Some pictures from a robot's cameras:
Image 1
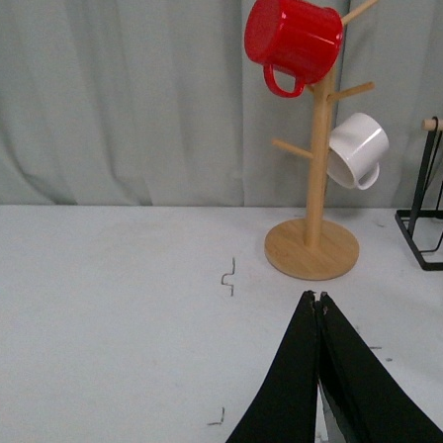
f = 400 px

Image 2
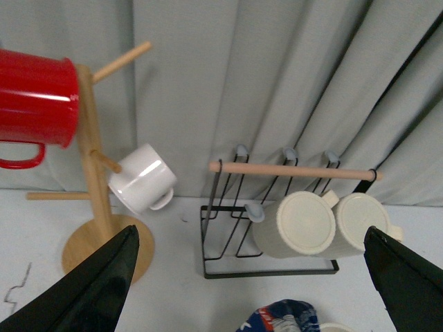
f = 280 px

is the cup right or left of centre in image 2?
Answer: Left
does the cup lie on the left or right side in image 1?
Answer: Right
